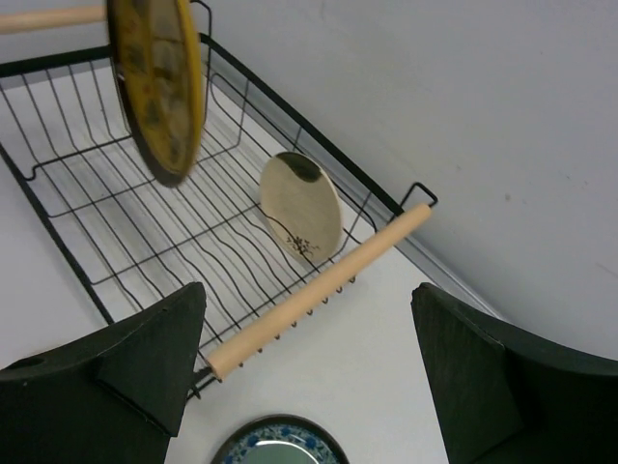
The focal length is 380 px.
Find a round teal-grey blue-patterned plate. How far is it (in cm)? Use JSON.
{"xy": [284, 439], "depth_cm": 39.9}
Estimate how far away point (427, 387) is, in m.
0.471
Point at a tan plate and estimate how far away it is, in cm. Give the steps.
Pixel: (301, 205)
Opposite edges: (279, 154), (324, 258)
Span in the image = √((324 − 279)² + (258 − 154)²) = 113 px
Actual span ≈ 14.9 cm
Depth = focal length × actual span / span in the image = 380 × 14.9 / 113 = 50.1 cm
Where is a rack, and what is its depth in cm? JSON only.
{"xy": [136, 239], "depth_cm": 50.4}
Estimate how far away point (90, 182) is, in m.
0.544
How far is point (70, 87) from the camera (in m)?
0.652
